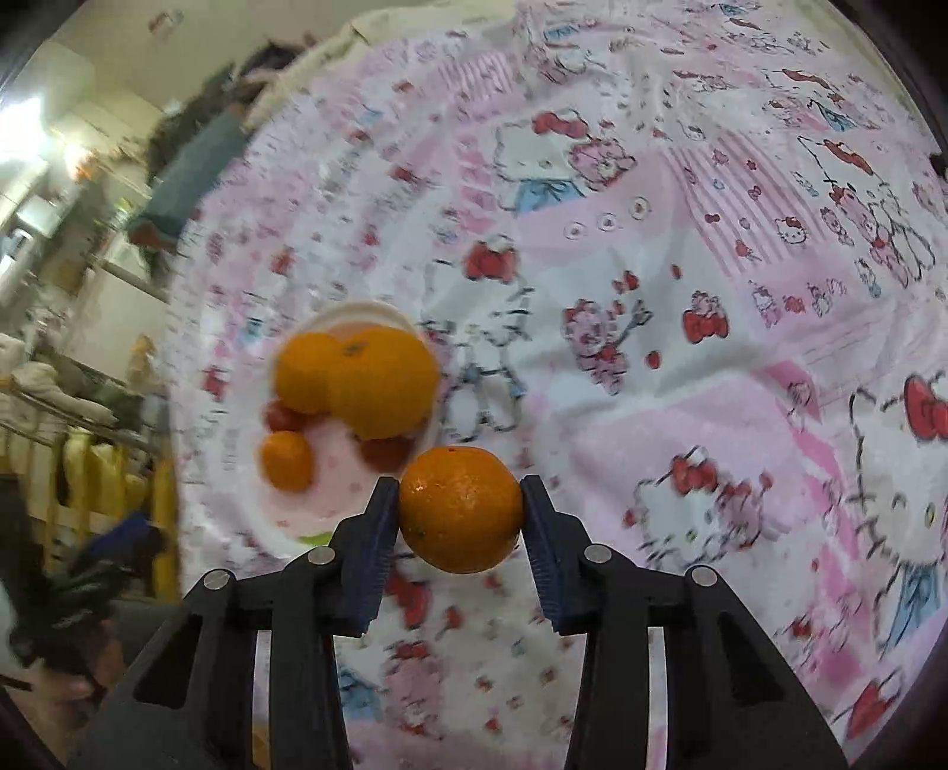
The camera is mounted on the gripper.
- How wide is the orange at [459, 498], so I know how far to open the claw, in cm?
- around 3.6 centimeters
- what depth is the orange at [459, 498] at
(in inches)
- around 3.8 inches
